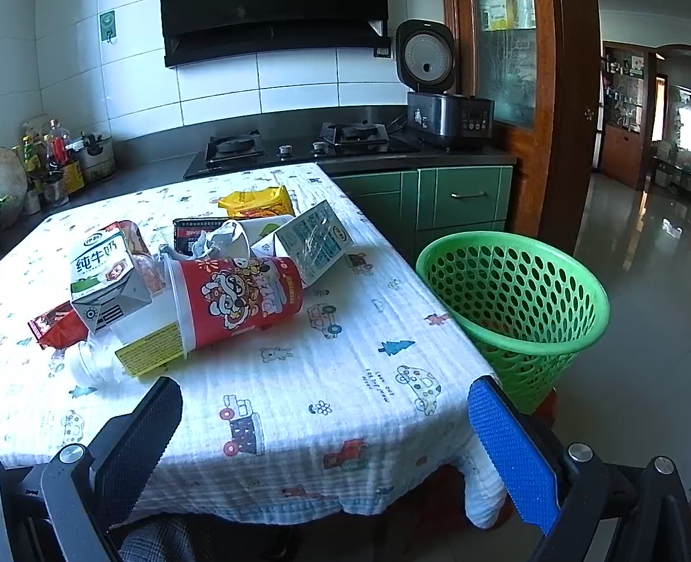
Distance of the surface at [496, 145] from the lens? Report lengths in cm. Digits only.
122.4
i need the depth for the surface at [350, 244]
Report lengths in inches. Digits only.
16.5
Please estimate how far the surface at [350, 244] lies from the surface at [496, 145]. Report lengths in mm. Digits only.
1109
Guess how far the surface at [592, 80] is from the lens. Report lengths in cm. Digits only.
87.8
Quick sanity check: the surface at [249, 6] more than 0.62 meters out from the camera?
Yes
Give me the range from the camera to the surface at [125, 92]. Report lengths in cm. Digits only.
107.5
